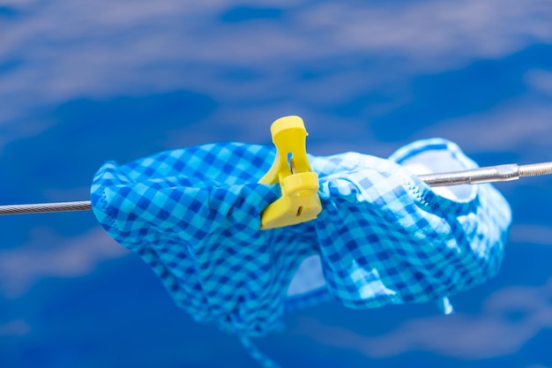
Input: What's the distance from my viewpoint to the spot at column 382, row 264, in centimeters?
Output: 73.8 cm
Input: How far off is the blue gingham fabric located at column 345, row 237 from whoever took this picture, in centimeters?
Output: 72.5 cm
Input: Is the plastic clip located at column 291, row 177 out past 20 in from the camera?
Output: yes
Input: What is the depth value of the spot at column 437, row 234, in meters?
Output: 0.705 m
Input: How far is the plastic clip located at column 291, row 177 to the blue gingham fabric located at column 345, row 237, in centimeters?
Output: 11.0 cm
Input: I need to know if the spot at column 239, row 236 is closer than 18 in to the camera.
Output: no
